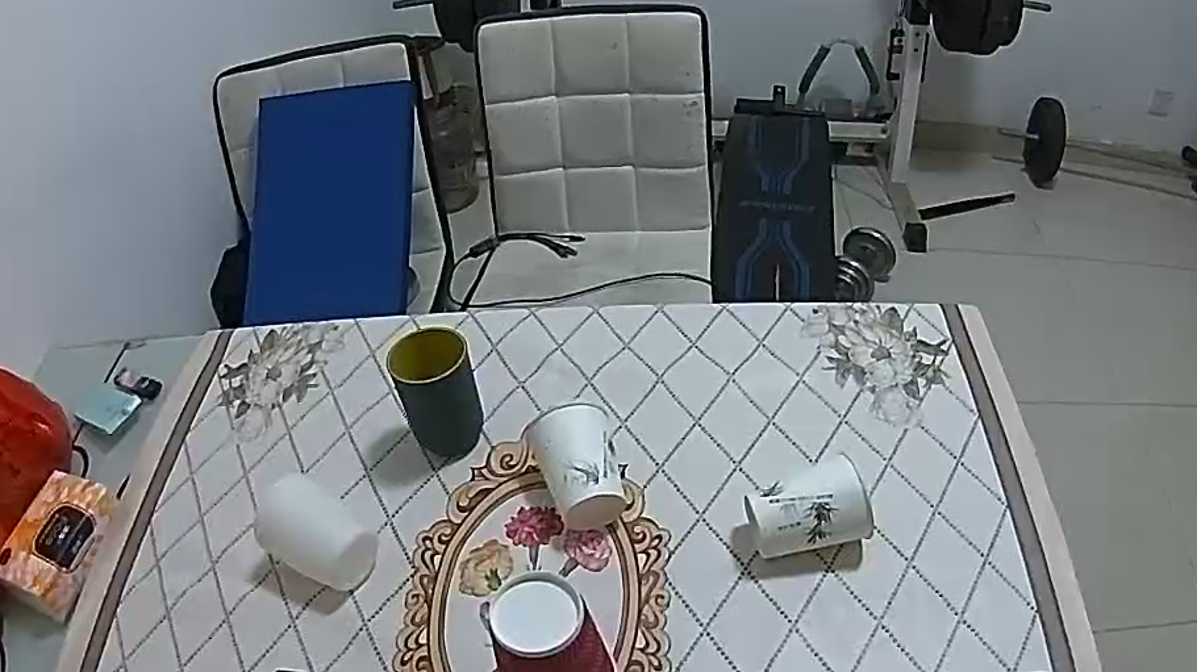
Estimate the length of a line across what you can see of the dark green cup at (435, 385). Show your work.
True span ≈ 12.6 cm
Opposite edges: (417, 329), (459, 457)
Span in the image = √((459 − 417)² + (457 − 329)²) = 135 px
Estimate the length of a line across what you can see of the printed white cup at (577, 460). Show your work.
True span ≈ 11.0 cm
Opposite edges: (561, 407), (599, 530)
Span in the image = √((599 − 561)² + (530 − 407)²) = 129 px
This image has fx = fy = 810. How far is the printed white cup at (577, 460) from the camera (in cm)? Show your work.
Distance from the camera = focal length × true span ÷ span in the image = 810 × 11.0 ÷ 129 = 69.1 cm
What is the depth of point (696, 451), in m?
0.749
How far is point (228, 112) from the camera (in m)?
1.301
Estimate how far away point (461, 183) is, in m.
2.300
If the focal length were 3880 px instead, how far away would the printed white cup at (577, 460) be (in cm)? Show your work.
Distance from the camera = focal length × true span ÷ span in the image = 3880 × 11.0 ÷ 129 = 330.9 cm
